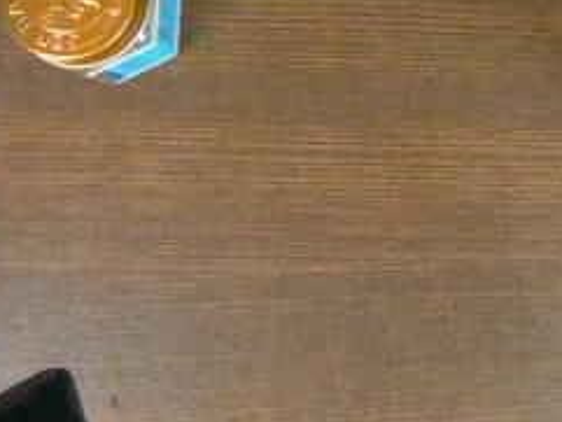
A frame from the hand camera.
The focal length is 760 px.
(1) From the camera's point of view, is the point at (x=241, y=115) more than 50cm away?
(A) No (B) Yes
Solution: A
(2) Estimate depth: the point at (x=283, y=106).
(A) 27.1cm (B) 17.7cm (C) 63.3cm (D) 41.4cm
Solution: A
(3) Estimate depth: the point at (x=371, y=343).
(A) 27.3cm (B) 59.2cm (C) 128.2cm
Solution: A
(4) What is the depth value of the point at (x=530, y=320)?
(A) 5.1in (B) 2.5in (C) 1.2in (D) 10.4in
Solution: D
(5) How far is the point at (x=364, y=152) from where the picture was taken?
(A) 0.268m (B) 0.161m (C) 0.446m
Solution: A
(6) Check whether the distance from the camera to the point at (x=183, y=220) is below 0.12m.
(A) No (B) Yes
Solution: A
